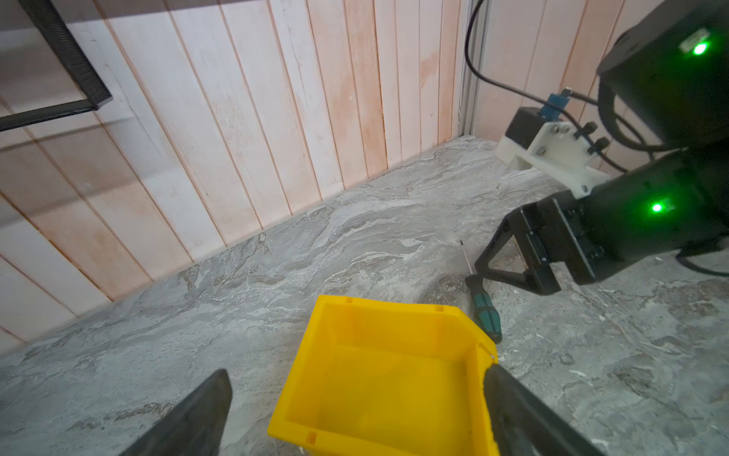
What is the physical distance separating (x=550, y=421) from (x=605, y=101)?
179 mm

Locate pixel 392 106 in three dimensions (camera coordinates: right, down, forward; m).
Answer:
(0.080, -0.283, 0.608)

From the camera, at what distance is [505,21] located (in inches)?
22.79

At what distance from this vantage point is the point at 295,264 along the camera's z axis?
0.425 m

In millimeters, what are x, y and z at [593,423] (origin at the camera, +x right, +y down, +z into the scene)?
(208, 156, 224)

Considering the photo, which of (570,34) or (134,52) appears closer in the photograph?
(134,52)

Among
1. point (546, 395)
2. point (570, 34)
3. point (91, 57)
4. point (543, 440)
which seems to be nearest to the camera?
point (543, 440)

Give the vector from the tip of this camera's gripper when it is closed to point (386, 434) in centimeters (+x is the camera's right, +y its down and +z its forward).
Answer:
(2.7, 12.4, 14.4)

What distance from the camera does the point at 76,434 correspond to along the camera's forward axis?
27.7 cm

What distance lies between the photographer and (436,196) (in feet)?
1.684

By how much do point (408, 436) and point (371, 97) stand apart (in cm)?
56.8

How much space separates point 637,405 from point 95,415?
1.830 ft

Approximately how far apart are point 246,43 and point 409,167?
1.286 ft

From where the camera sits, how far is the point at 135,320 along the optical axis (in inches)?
15.20

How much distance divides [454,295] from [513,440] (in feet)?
0.894

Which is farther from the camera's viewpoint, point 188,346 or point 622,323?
point 188,346

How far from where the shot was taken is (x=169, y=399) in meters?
0.291

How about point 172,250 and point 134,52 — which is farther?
point 172,250

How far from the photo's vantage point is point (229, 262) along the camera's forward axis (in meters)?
0.453

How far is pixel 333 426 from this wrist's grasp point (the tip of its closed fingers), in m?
0.200

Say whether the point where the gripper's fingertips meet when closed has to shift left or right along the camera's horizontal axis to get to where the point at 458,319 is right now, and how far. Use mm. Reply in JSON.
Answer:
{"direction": "right", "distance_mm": 93}

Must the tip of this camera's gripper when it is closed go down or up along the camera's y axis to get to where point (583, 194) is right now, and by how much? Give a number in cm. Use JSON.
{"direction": "up", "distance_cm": 8.0}

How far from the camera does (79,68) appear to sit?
9.91 inches

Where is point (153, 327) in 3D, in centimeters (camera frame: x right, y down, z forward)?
(-29.7, 12.7, 37.1)

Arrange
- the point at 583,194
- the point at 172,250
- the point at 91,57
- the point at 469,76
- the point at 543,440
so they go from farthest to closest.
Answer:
the point at 469,76
the point at 172,250
the point at 91,57
the point at 583,194
the point at 543,440

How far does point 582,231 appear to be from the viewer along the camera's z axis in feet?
0.622

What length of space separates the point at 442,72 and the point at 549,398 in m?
0.666
